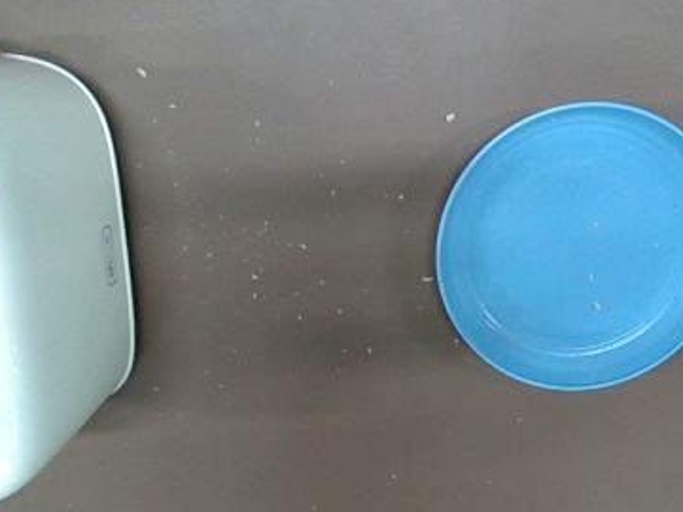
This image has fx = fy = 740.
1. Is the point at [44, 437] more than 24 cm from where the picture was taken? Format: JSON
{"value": true}
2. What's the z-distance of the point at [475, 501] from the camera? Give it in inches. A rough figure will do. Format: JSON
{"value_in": 22}
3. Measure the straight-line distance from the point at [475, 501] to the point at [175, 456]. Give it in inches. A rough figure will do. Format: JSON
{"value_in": 9}
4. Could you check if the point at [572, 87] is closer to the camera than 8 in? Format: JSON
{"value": false}
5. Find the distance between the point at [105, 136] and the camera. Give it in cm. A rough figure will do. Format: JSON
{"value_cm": 48}
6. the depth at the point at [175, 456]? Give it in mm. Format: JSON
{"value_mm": 566}
